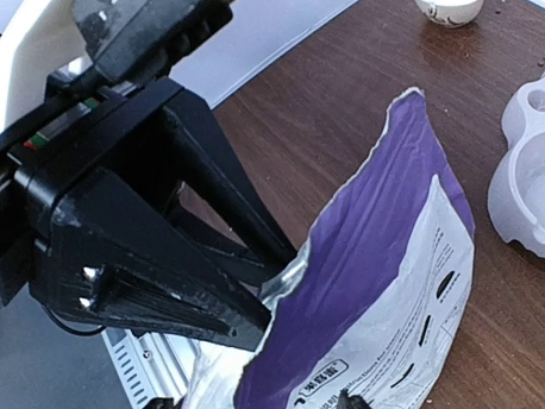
Point 110,365 appears at a camera distance of 469 millimeters.
Point 276,190 appears at a camera distance of 512 millimeters.
Point 96,296 appears at a camera distance of 117 millimeters.
